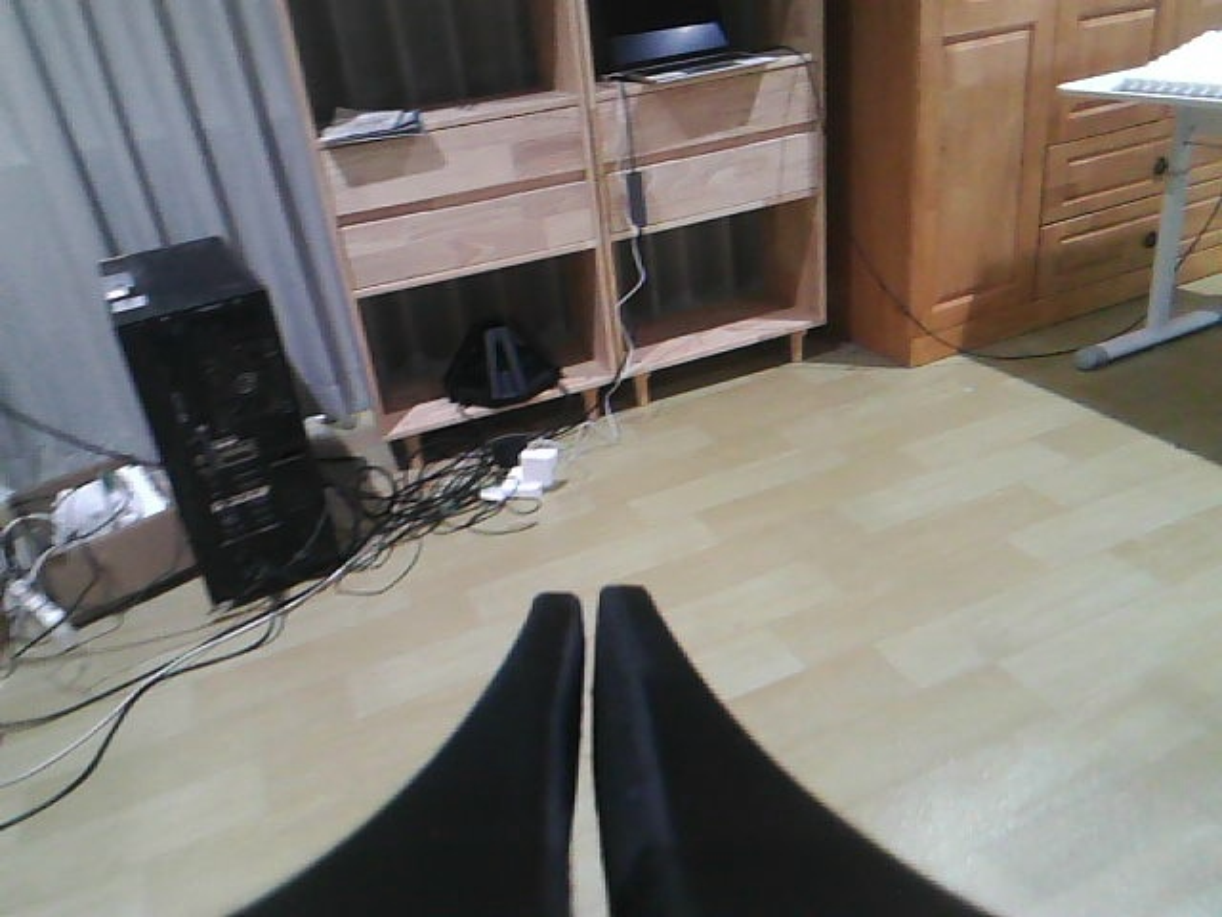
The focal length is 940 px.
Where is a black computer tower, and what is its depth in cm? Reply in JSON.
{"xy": [193, 319], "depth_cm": 159.1}
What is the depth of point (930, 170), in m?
2.188
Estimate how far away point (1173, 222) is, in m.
2.202
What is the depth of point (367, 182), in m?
1.927
